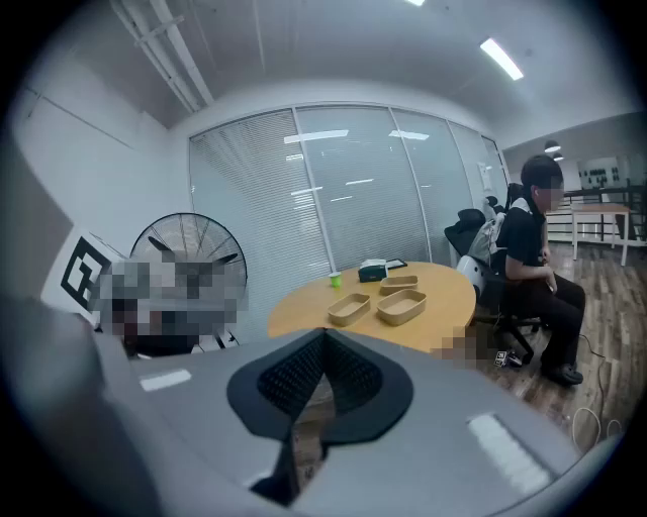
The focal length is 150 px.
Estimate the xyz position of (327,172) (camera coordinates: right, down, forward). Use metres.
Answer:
(0.009, -0.746, 1.266)

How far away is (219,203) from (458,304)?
1.658 meters

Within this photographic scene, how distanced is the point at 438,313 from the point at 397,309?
136mm

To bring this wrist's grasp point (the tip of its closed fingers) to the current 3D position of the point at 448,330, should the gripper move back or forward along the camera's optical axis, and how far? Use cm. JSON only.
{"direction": "forward", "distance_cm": 21.3}

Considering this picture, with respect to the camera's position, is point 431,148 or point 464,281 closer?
point 464,281

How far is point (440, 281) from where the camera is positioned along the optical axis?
0.601 metres

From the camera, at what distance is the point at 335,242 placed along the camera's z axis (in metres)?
1.324

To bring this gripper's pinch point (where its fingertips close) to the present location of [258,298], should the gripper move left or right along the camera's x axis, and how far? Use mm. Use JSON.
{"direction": "left", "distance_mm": 577}

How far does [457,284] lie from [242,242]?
4.693 ft

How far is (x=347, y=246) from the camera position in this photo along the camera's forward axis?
1.345 metres

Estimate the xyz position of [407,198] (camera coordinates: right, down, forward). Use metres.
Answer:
(0.846, -0.590, 1.416)

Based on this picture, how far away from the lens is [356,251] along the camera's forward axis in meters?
1.364

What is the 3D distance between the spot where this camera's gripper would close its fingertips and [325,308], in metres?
0.593

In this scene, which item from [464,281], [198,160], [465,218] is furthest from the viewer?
[198,160]

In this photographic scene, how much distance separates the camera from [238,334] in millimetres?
1190

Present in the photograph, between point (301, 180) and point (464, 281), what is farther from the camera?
point (301, 180)

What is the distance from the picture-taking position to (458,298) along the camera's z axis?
0.431m

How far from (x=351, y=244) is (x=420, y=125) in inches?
71.00

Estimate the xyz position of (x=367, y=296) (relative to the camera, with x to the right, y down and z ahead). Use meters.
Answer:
(0.164, 0.163, 0.582)

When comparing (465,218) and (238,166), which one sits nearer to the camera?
(465,218)

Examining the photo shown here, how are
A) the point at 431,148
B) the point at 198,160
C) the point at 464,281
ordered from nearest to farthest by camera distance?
the point at 464,281 < the point at 198,160 < the point at 431,148

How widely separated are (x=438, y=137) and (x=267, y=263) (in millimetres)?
2551

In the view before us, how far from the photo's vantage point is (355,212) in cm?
133.7

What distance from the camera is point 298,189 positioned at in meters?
1.236

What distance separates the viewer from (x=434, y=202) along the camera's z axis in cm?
146.9

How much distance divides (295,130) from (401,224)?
1.377 m

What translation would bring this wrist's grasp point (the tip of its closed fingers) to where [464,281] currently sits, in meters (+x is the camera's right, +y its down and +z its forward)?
(0.603, 0.059, 0.412)
